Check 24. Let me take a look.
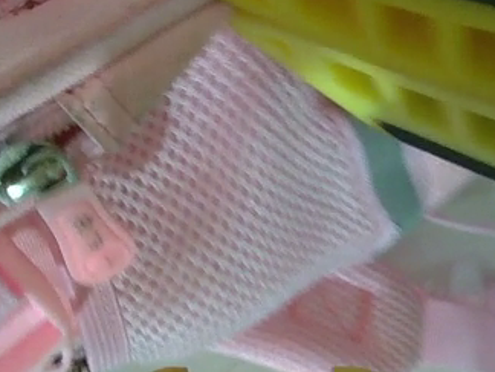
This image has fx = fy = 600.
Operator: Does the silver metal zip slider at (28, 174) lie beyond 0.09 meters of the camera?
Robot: yes
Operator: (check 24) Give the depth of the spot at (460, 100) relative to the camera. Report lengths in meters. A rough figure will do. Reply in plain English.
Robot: I'd say 0.07 meters.
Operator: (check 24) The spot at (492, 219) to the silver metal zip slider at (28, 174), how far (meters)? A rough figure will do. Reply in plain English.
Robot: I get 0.21 meters.
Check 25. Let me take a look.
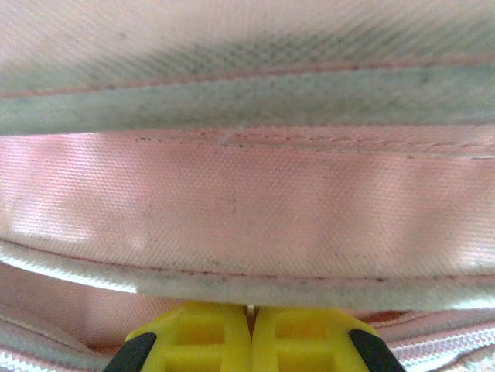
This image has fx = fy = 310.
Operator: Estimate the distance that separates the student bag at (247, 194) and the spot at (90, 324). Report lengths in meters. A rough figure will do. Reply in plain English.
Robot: Straight line: 0.08 meters.
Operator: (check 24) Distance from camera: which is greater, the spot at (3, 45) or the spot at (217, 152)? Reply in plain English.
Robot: I think the spot at (217, 152).
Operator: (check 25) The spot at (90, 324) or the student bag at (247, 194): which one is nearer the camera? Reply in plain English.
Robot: The student bag at (247, 194) is in front.
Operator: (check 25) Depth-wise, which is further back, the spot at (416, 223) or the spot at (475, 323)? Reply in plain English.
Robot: Looks like the spot at (475, 323).
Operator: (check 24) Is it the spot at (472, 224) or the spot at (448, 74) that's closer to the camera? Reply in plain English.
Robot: The spot at (448, 74) is nearer the lens.
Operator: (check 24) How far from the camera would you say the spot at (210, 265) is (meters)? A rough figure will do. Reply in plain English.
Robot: Maybe 0.14 meters.
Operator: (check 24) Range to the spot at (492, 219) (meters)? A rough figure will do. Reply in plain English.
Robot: It's roughly 0.25 meters from the lens.
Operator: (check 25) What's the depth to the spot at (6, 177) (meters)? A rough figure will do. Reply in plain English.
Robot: Estimated at 0.08 meters.
